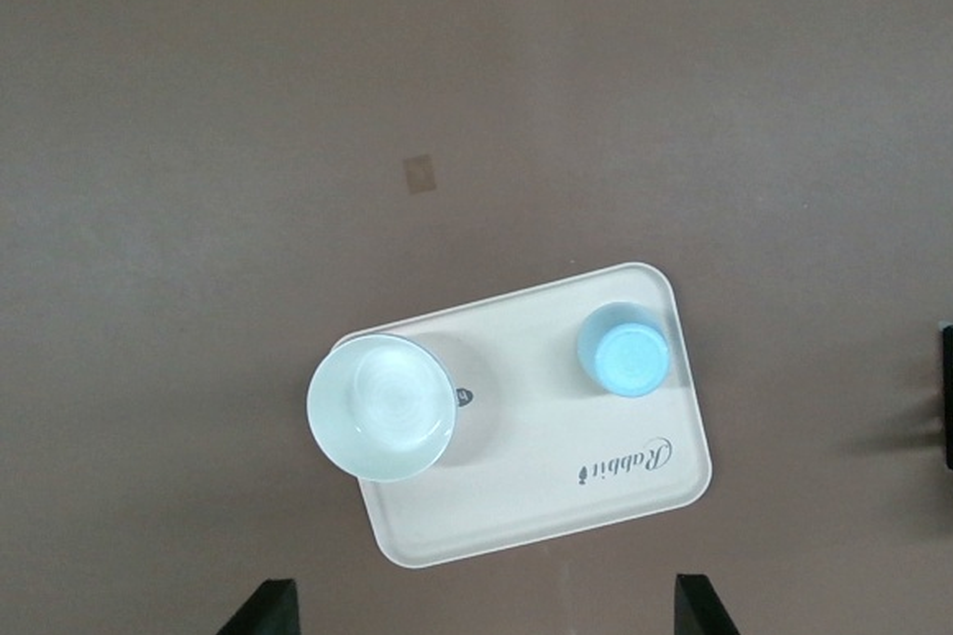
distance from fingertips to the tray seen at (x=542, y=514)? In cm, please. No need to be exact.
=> Approximately 42 cm.
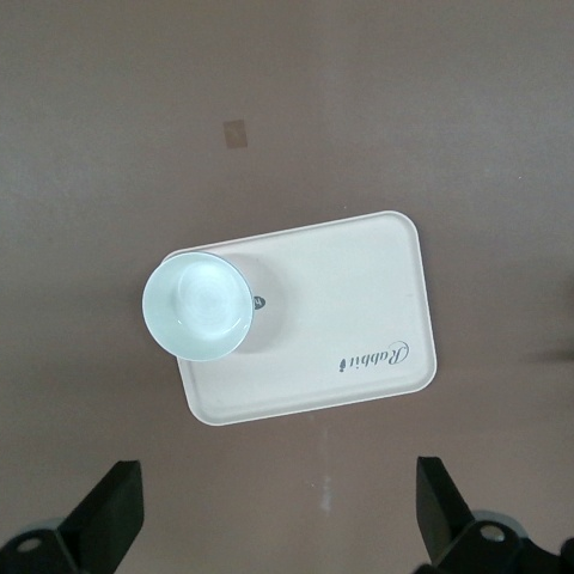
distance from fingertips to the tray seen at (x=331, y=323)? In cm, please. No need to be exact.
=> Approximately 39 cm.
